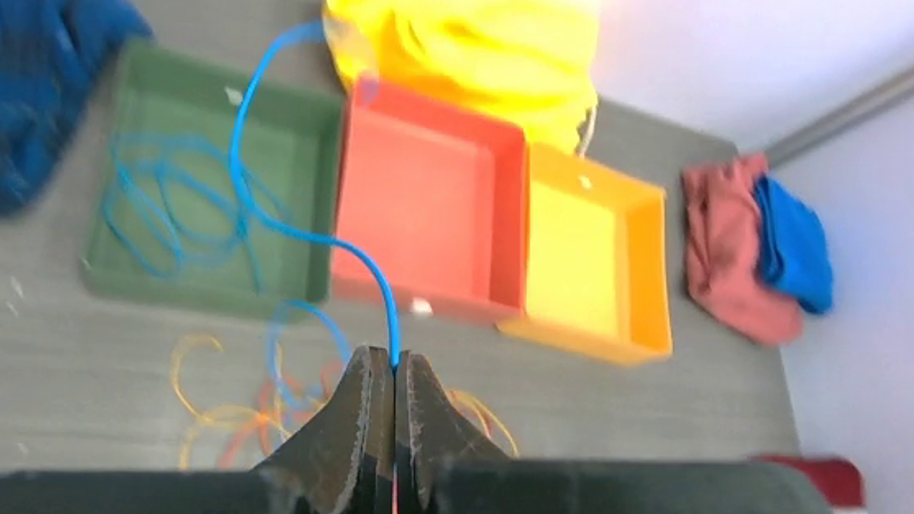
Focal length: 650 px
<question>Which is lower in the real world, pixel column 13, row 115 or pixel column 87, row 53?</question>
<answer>Pixel column 13, row 115 is lower.</answer>
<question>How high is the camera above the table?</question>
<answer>It's 52.2 cm up.</answer>
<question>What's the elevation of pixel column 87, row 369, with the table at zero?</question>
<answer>Its height is 0.0 cm.</answer>
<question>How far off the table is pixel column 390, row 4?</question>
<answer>It's 10.7 cm up.</answer>
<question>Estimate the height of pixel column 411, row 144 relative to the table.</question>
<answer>Its height is 1.7 cm.</answer>
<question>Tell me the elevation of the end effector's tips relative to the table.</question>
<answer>The drop is 38.9 cm.</answer>
